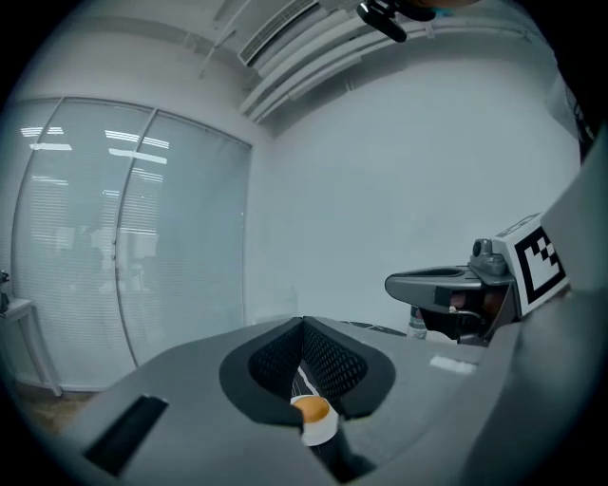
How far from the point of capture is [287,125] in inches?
59.55

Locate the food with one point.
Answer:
[312, 409]

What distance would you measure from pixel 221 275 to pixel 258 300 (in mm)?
454

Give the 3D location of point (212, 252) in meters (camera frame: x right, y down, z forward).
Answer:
(-0.810, 0.071, 1.141)

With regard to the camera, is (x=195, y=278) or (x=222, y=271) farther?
(x=222, y=271)

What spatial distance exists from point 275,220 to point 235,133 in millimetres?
1087

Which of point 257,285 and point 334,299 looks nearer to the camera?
point 334,299

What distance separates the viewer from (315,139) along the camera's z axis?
1184 millimetres

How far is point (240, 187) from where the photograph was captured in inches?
53.50

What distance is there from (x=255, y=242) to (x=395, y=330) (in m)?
1.374

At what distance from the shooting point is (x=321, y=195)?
108.8cm

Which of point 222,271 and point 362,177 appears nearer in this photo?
point 362,177

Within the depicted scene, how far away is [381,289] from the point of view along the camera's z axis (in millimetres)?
756

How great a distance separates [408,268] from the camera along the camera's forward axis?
671 millimetres

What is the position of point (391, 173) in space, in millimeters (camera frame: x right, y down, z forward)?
(544, -441, 755)

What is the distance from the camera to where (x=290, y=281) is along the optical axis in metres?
1.209

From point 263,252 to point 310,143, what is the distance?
1.204 m

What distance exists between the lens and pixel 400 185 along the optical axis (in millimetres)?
723
